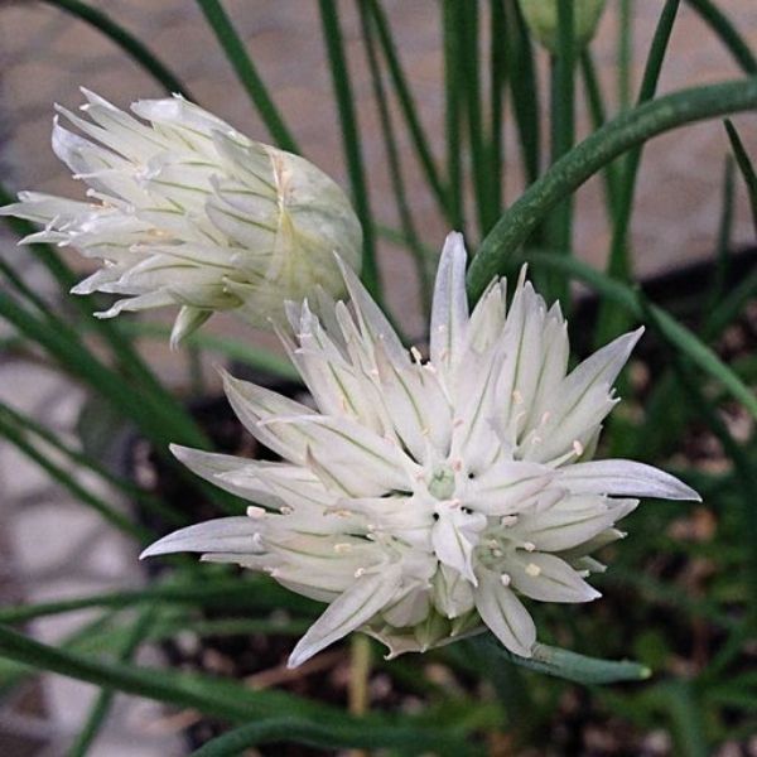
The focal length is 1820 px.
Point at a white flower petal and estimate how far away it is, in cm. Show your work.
Position in the image: (625, 480)
Edge pixels: (559, 472), (700, 497)
Apparent size = sqrt((700 - 559)^2 + (497 - 472)^2) = 143 px
Physical size ≈ 1.1 cm
Depth = focal length * physical size / apparent size = 1820 * 1.1 / 143 = 14.0 cm
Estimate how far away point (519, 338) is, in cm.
13.5
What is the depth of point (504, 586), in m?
0.134
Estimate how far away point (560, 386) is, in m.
0.138
